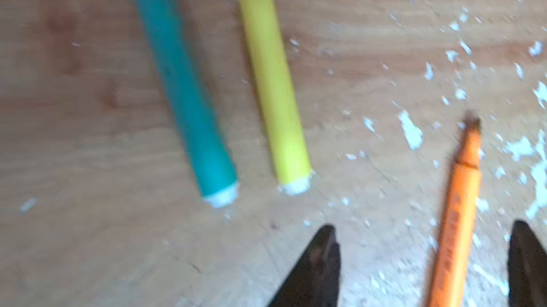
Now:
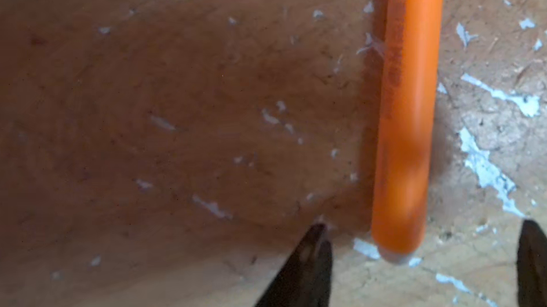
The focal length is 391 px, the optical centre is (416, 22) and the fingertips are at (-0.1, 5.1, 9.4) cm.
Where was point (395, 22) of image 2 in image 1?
[450, 234]
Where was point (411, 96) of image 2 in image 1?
[455, 278]
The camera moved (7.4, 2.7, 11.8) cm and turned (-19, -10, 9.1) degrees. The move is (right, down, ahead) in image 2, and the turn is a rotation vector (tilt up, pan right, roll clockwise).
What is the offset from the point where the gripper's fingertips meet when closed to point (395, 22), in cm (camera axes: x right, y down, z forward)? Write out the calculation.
In image 1: (450, 234)
Lens distortion: small
Corrected for the turn = (450, 234) rotated by (19, 10, -9.1) degrees = (534, 79)
Disparity in x = 534 − 395 = 139 px
Pixels from centre = 534 − 416 = 118 px
Depth = (focal length × move right − pixels from centre × move ahead) ÷ disparity = (391 × 7.4 − 118 × 11.8) ÷ 139 = (2893.4 − 1392.4) ÷ 139 = 1501 ÷ 139 = 10.8 cm
Right of the camera = (x − centre x) × depth ÷ focal length = (395 − 416) × 10.8 ÷ 391 = -0.6 cm
Down from the camera = (y − centre y) × depth ÷ focal length = (22 − 22) × 10.8 ÷ 391 = 0.0 cm
From the fingertips = (right, down, depth) − fingertips = (-0.6, 0.0, 10.8) − (-0.1, 5.1, 9.4) = (-0.5, -5.1, 1.4) cm
Would closing now pinch that exact spot? no
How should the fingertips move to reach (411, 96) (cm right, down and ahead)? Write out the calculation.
In image 1: (455, 278)
Lens distortion: small
Corrected for the turn = (455, 278) rotated by (19, 10, -9.1) degrees = (543, 114)
Disparity in x = 543 − 411 = 132 px
Pixels from centre = 543 − 416 = 127 px
Depth = (focal length × move right − pixels from centre × move ahead) ÷ disparity = (391 × 7.4 − 127 × 11.8) ÷ 132 = (2893.4 − 1498.6) ÷ 132 = 1394.8 ÷ 132 = 10.6 cm
Right of the camera = (x − centre x) × depth ÷ focal length = (411 − 416) × 10.6 ÷ 391 = -0.1 cm
Down from the camera = (y − centre y) × depth ÷ focal length = (96 − 22) × 10.6 ÷ 391 = 2.0 cm
From the fingertips = (right, down, depth) − fingertips = (-0.1, 2.0, 10.6) − (-0.1, 5.1, 9.4) = (0.0, -3.1, 1.2) cm
Would closing now pinch that exact spot? no
